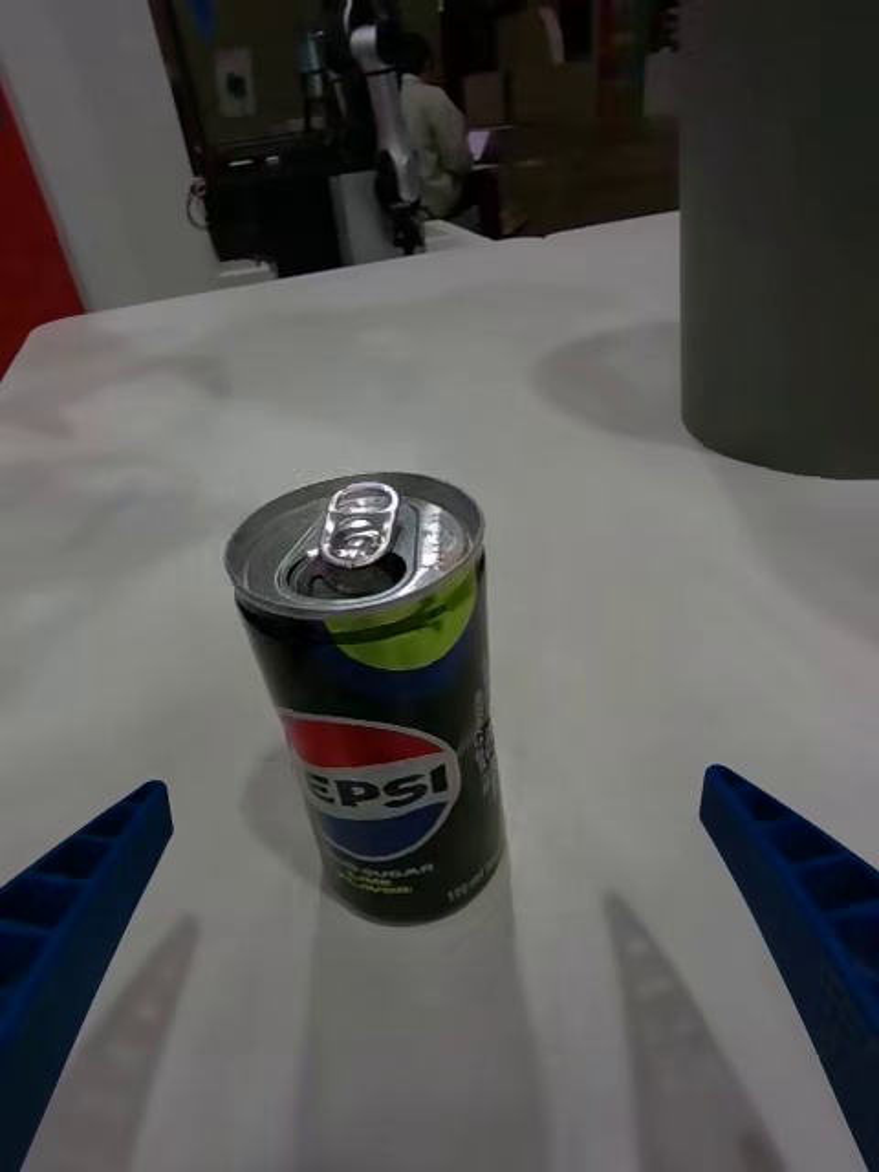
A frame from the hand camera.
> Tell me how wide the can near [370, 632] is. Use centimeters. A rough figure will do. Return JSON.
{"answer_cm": 4}
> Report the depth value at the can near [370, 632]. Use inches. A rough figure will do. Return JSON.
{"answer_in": 5}
